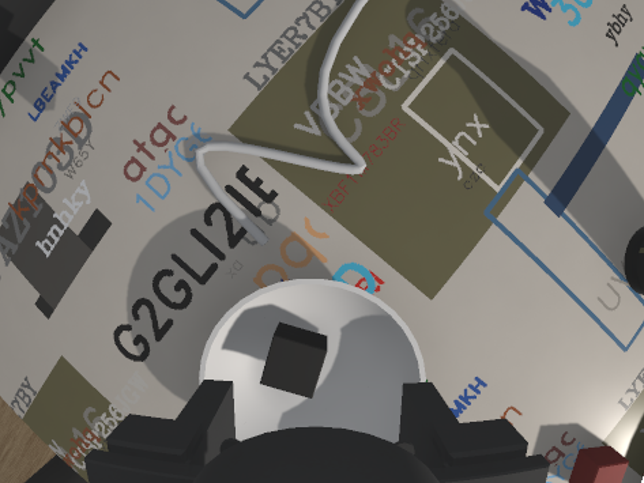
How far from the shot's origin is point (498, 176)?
0.248 m

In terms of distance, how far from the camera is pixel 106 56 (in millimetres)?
246

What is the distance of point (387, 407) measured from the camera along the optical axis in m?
0.243

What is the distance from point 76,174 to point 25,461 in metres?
1.187

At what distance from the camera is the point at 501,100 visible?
0.804 ft

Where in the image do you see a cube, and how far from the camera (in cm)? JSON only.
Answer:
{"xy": [294, 359], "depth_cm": 22.0}

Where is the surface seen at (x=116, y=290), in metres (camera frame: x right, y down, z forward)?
(-0.129, 0.032, 0.255)

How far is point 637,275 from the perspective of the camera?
23.6cm

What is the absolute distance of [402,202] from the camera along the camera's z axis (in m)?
0.250

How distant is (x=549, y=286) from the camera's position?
0.252 metres

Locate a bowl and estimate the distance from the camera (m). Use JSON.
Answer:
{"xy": [349, 370], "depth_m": 0.252}

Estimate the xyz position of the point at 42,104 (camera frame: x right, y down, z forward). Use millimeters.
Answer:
(-191, -91, 248)

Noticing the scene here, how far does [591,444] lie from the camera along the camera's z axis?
0.258m

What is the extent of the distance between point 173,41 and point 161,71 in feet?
0.069

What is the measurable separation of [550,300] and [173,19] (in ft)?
0.982
